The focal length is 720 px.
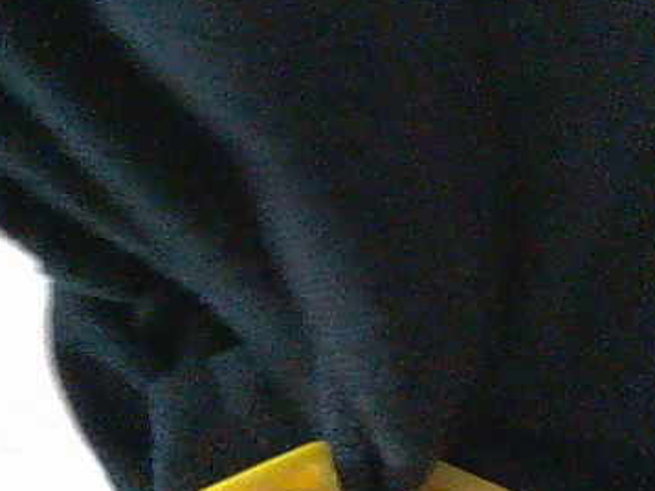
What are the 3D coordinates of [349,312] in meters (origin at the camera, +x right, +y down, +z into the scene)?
(0.002, 0.006, 0.070)

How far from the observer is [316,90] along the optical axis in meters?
0.064

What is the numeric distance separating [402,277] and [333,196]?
0.011 m

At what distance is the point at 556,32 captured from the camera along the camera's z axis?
0.080 m

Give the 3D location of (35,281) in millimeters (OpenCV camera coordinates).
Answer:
(-172, 21, 432)

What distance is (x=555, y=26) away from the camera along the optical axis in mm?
80

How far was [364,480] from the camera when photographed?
7.9 centimetres

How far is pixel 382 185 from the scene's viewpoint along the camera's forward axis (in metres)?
0.068

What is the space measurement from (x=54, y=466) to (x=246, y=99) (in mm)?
352

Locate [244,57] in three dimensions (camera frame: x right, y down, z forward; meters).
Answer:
(-0.007, -0.016, 0.061)

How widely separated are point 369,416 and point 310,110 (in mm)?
32

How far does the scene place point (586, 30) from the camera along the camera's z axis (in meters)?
0.081

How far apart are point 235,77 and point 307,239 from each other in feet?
0.054

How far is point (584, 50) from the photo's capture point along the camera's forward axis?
8.2 cm

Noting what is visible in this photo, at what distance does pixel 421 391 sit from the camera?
0.075 meters

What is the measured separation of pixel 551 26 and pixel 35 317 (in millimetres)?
395

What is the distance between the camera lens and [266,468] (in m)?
0.084
